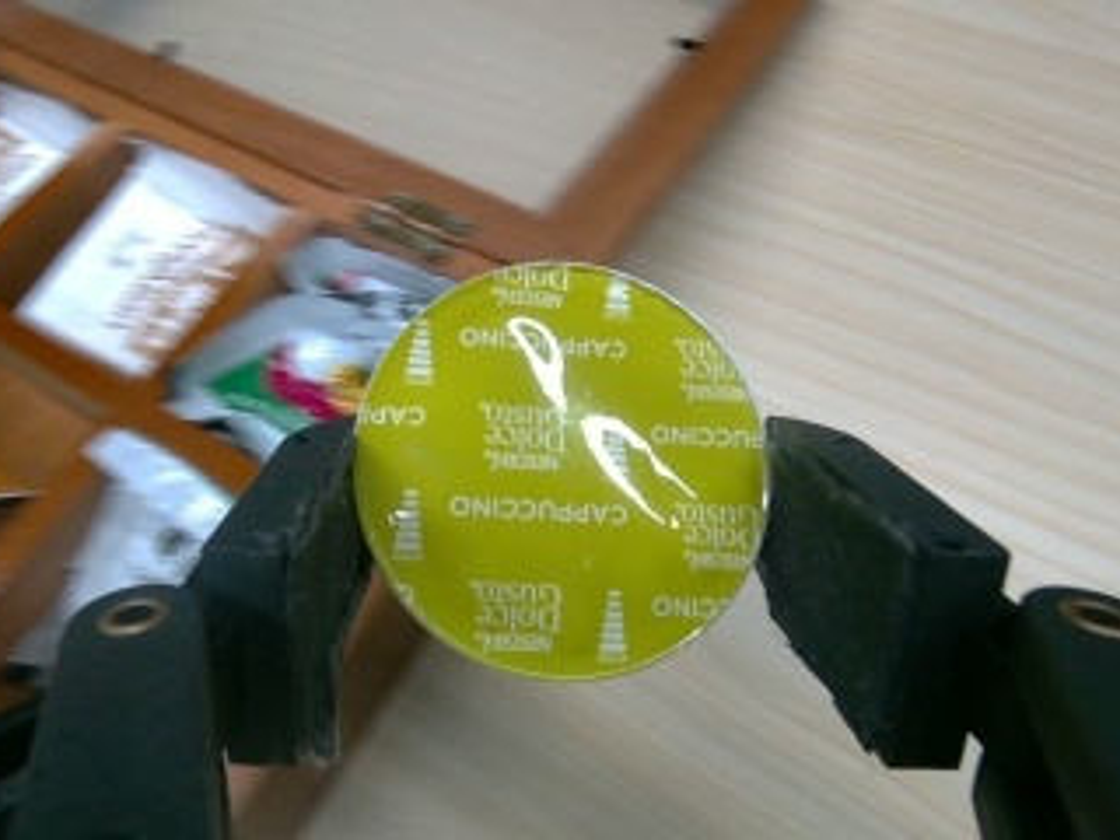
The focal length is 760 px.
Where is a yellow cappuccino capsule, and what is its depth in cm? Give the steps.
Position in the image: (561, 460)
Edge pixels: (560, 264), (560, 677)
Apparent span = 677 - 264 = 413 px
True span ≈ 4.6 cm
Distance = focal length · true span / apparent span = 760 · 4.6 / 413 = 8.5 cm
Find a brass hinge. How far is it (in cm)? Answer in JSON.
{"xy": [407, 218], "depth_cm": 17.4}
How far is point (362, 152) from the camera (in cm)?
18.8
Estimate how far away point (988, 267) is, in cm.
21.6
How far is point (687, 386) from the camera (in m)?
0.085
